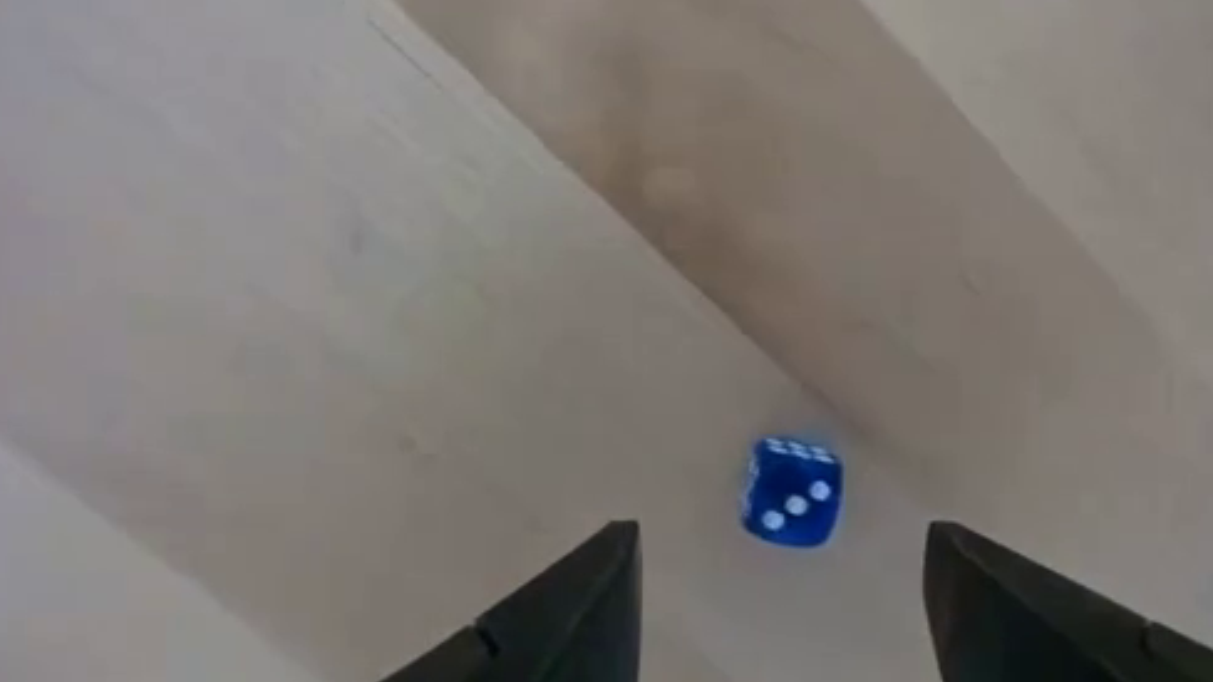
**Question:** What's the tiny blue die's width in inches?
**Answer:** I'd say 0.6 in.

